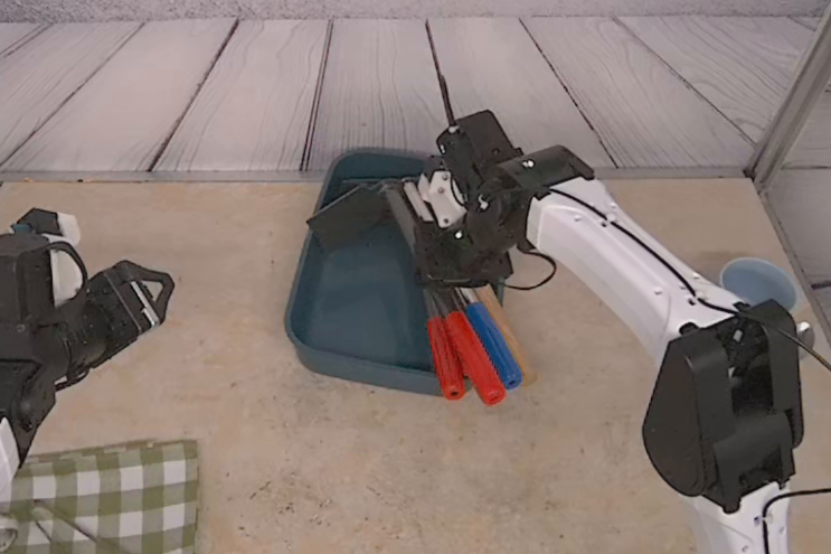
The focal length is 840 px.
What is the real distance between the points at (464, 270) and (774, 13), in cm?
57.5
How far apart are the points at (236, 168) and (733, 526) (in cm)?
84.7
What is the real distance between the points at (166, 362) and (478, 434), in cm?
38.4
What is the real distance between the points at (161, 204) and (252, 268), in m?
0.181
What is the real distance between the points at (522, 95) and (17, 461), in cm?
84.3
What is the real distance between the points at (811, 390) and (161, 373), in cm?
77.8
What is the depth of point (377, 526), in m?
0.905
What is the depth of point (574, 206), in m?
0.683
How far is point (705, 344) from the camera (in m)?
0.565
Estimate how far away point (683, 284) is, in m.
0.609
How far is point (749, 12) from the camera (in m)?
1.075
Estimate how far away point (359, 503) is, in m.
0.919
